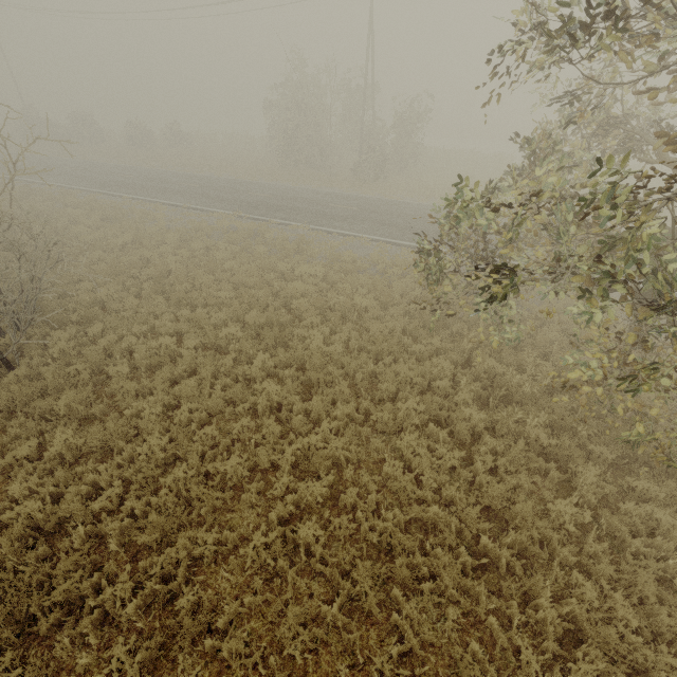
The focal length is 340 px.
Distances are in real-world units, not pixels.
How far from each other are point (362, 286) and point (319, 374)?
18.7 ft

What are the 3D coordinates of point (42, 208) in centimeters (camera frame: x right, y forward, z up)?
(-1617, 1852, 709)

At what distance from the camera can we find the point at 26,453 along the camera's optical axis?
6602 mm

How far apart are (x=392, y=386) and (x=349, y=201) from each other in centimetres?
1625

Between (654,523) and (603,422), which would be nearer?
(654,523)

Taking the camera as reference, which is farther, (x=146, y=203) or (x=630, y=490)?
(x=146, y=203)

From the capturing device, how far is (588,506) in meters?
6.19

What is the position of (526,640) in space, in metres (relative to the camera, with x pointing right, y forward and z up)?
(2.41, 4.34, -3.87)

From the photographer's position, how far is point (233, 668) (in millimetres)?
4277

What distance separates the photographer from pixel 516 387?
305 inches

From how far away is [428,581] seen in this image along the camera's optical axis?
5.20m

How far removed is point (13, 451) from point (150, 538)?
3.54 metres

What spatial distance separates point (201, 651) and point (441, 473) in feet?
14.8

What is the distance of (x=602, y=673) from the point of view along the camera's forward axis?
4219 mm

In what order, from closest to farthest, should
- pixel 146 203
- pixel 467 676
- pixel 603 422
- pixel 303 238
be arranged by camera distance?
pixel 467 676, pixel 603 422, pixel 303 238, pixel 146 203

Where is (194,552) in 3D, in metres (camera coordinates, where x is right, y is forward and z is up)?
(-2.20, 5.15, -3.26)

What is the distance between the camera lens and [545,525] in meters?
5.49

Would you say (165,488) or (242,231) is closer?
(165,488)

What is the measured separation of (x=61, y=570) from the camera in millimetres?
4828

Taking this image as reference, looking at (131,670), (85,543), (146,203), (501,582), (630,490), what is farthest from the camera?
(146,203)
